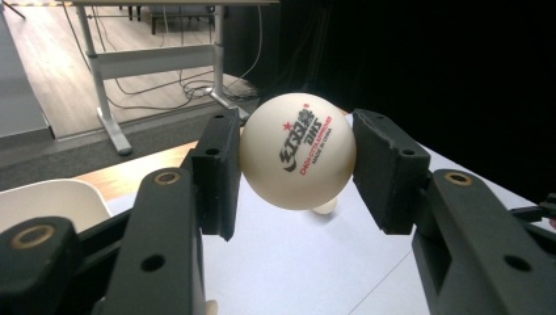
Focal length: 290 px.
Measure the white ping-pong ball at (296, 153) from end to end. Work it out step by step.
Physical size ≈ 4.6 cm
Endpoints: (283, 208), (311, 94)
Apparent size = √((311 − 283)² + (208 − 94)²) = 117 px
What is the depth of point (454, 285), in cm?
6.2
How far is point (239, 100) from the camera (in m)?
2.216
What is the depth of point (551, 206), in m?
0.382
